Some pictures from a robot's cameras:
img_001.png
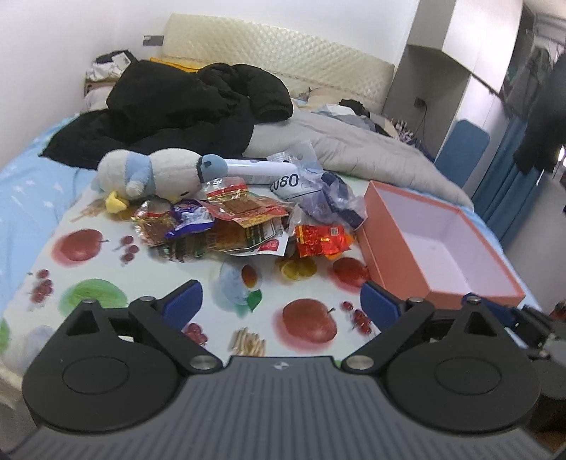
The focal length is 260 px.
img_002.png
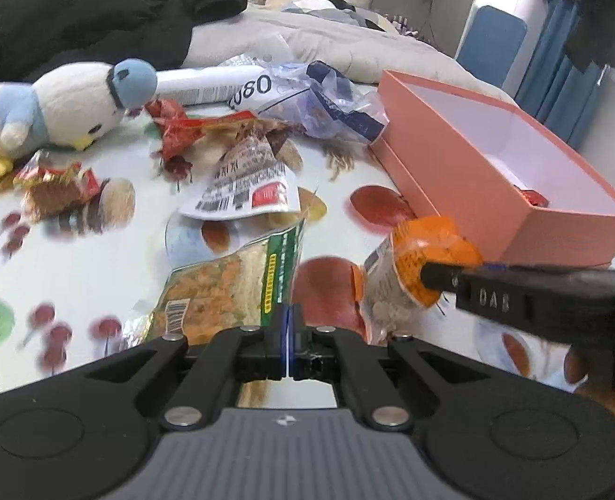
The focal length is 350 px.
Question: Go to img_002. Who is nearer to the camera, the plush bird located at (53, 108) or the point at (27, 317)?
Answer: the point at (27, 317)

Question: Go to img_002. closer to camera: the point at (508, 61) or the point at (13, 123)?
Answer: the point at (13, 123)

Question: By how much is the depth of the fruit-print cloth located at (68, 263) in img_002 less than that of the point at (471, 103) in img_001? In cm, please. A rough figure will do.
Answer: 128 centimeters

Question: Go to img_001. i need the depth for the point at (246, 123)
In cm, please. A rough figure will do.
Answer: 76 centimeters

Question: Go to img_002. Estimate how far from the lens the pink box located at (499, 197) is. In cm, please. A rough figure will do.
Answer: 27 centimeters

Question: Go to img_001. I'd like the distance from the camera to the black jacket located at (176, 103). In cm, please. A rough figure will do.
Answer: 62 centimeters

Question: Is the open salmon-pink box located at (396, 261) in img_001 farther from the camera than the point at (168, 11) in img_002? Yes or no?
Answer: no

